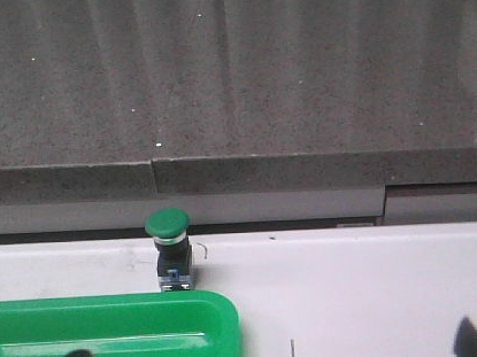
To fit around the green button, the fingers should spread 4 centimeters.
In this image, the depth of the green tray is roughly 47 centimeters.
